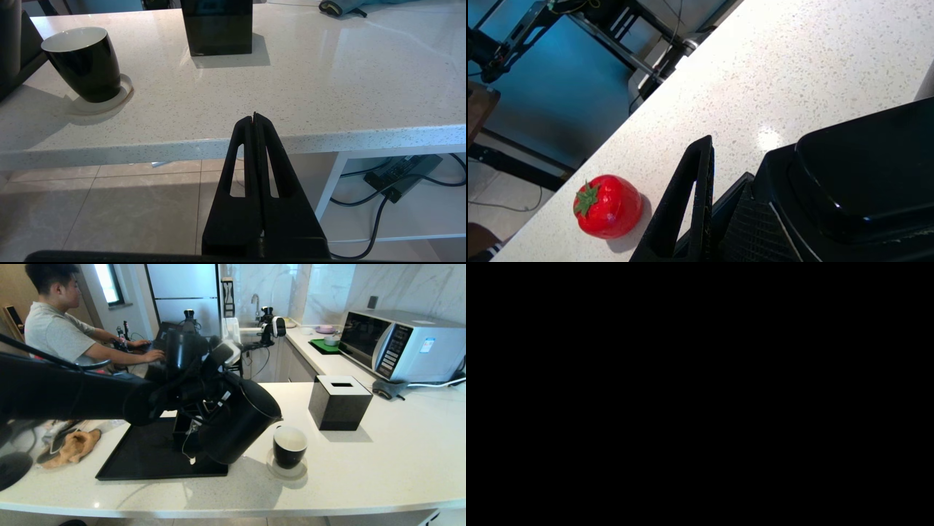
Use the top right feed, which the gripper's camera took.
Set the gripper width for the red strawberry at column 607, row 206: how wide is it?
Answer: 8 centimetres
